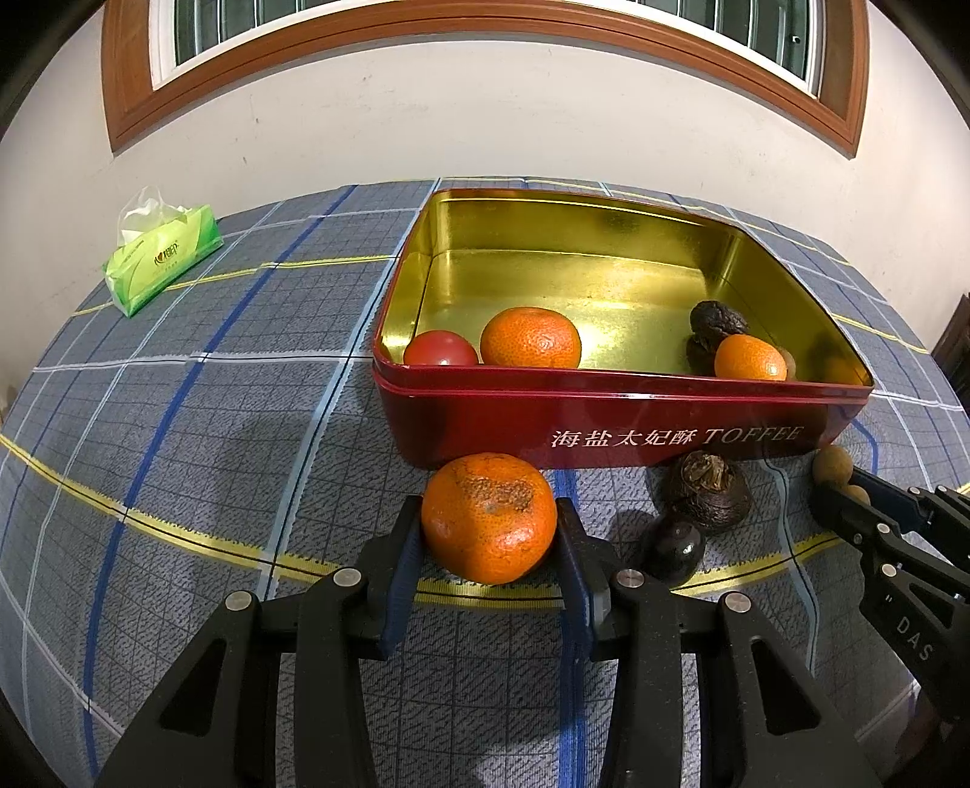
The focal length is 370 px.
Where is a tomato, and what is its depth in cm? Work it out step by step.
Pixel: (439, 350)
Opposite edges: (406, 348), (473, 348)
Span in the image = 473 - 406 = 67 px
Actual span: about 2.7 cm
Depth = focal length * actual span / span in the image = 370 * 2.7 / 67 = 14.9 cm
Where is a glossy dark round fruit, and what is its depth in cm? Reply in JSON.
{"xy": [673, 548], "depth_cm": 10.0}
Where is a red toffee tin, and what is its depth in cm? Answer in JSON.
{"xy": [606, 417], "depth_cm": 11.6}
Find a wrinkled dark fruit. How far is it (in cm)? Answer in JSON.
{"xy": [718, 320], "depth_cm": 16.9}
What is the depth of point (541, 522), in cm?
9.8
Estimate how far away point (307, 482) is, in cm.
13.4
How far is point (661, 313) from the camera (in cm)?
21.2
